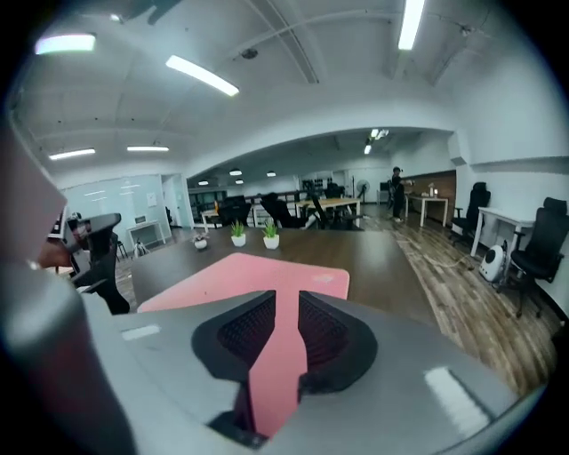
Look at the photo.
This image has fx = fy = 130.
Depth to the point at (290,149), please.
15 ft
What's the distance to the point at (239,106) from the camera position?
9 ft
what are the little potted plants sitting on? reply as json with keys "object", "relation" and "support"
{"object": "little potted plants", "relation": "on", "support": "brown table"}
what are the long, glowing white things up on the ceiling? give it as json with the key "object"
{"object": "ceiling lights"}
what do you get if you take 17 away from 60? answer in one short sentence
60 minus 17 is 43.
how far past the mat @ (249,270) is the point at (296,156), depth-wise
14 ft
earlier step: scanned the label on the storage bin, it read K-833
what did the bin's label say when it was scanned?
it said K-833
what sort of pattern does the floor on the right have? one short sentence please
the floor has a streaky wood-grain plank pattern.
